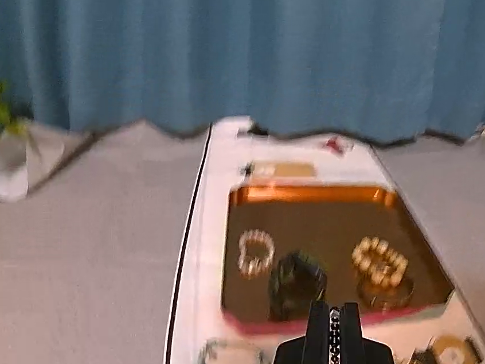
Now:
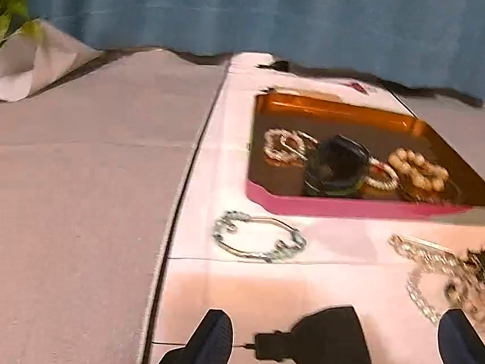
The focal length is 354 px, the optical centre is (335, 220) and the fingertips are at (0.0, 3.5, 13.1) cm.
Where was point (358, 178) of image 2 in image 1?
[317, 294]
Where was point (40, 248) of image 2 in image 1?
out of view
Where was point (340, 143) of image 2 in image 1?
[300, 261]
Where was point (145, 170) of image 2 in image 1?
[138, 294]
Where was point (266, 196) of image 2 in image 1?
[237, 323]
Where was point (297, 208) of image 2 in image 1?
[264, 331]
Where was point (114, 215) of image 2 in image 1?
[118, 348]
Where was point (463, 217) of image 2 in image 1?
[413, 317]
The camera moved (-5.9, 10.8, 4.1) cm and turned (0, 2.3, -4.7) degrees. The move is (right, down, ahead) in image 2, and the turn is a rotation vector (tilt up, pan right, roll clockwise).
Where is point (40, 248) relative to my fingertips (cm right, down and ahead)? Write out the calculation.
Same point in image 1: out of view, so can't triangulate
Estimated depth: about 18.7 cm
Right of the camera: about -21.0 cm
Down from the camera: about 2.0 cm
From the fingertips = (right, down, depth) - fingertips = (-21.0, 2.0, 18.7) - (0.0, 3.5, 13.1) = (-21.0, -1.5, 5.6) cm
If I closed now, would that point be between the fingertips? no
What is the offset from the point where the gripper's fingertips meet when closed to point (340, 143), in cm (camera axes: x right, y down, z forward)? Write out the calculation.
Same point in image 1: (300, 261)
Lens distortion: small
With the camera's turn undone = (300, 261) rotated by (0, -2.3, 4.7) degrees = (282, 258)
Parallax in y = 258 - 143 = 115 px
Pixels from centre = 258 - 220 = 38 px
Depth = (focal length * move down - pixels from centre * move ahead) / parallax = (354 * 10.8 - 38 * 4.1) / 115 = (3823.2 - 155.8) / 115 = 3667.4 / 115 = 31.9 cm
Right of the camera = (x - centre x) * depth / focal length = (340 - 335) * 31.9 / 354 = 0.5 cm
Down from the camera = (y - centre y) * depth / focal length = (143 - 220) * 31.9 / 354 = -6.9 cm
From the fingertips = (right, down, depth) - fingertips = (0.5, -6.9, 31.9) - (0.0, 3.5, 13.1) = (0.5, -10.4, 18.8) cm
If I closed now, would that point be between the fingertips? no
